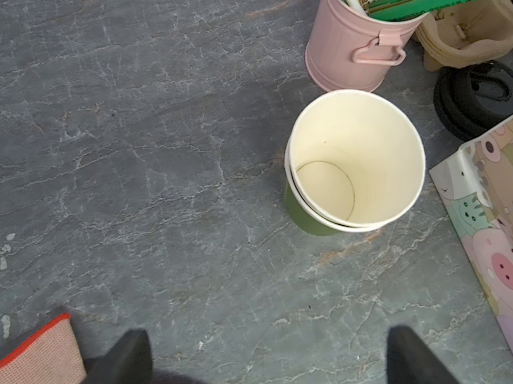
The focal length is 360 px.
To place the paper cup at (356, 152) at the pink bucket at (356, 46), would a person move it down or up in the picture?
up

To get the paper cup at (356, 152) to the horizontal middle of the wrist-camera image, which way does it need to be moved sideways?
left

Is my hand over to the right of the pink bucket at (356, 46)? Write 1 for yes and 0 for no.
0

